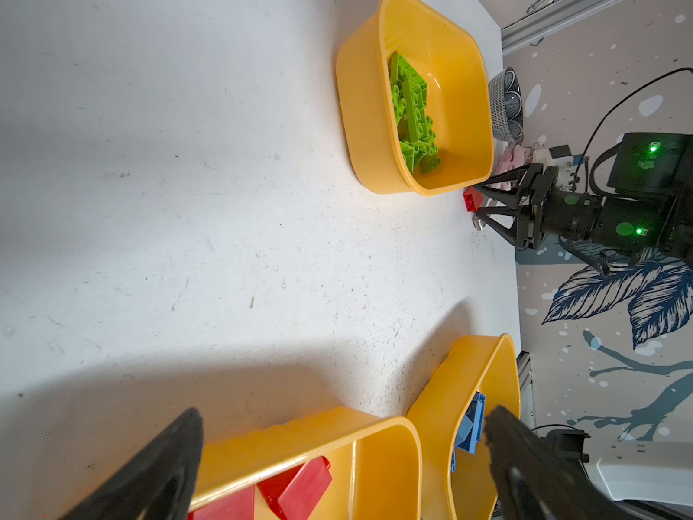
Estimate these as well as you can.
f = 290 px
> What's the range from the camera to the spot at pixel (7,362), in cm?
12.9 centimeters
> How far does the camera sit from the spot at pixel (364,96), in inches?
9.6 inches
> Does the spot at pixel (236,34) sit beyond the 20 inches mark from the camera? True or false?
false
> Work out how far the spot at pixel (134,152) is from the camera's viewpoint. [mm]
163 millimeters
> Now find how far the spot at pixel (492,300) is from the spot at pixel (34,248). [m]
0.619 meters
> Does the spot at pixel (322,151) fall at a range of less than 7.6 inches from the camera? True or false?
false
